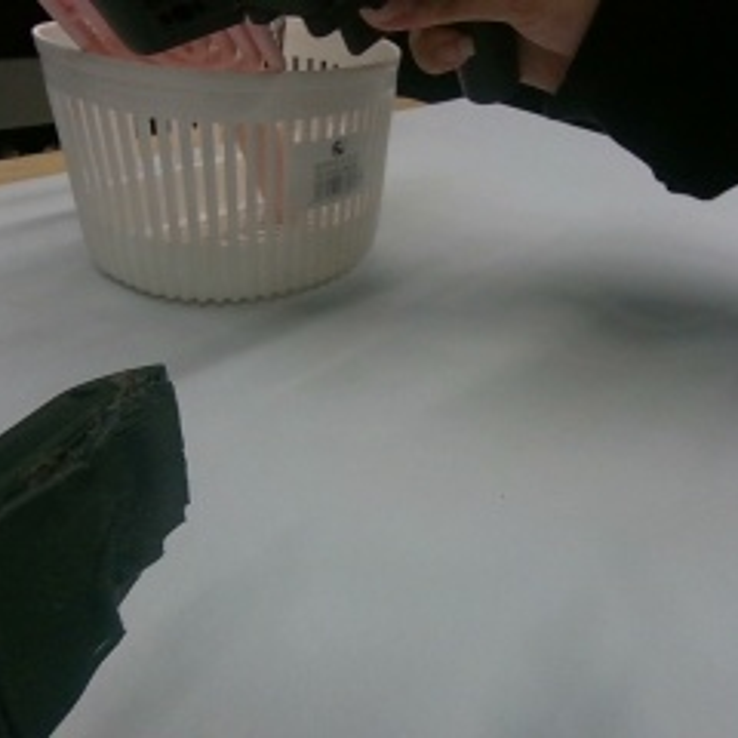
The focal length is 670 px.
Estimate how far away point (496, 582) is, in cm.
19.6
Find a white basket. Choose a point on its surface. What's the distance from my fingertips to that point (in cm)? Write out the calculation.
Where the fingertips would meet: pixel (499, 413), depth ≈ 11.4 cm
White basket: pixel (222, 170), depth ≈ 26.5 cm
Ahead = object depth - fingertip depth = 26.5 - 11.4 = 15.1 cm
Right of the fingertips ≈ -9.7 cm
Down from the fingertips ≈ -8.7 cm
Straight-line distance = √(ahead² + right² + down²) = √(15.1² + (-9.7)² + (-8.7)²) = 19.9 cm
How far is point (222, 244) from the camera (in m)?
0.284
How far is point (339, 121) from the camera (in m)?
0.282
